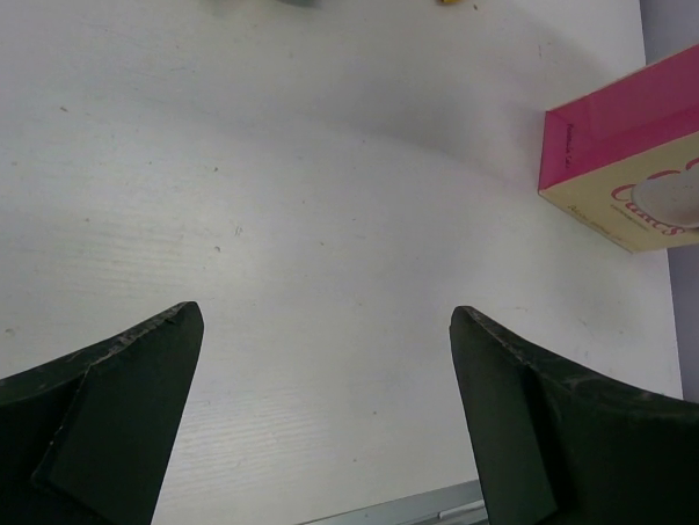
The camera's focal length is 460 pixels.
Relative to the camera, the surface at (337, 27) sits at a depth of three hundred eighty-six millimetres.
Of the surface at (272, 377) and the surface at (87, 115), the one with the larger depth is the surface at (272, 377).
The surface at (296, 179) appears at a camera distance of three hundred forty-six millimetres.
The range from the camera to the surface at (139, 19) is two hundred ninety-six millimetres.
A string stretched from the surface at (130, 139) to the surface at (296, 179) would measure one hundred seventeen millimetres.
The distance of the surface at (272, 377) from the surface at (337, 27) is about two hundred ninety-three millimetres.
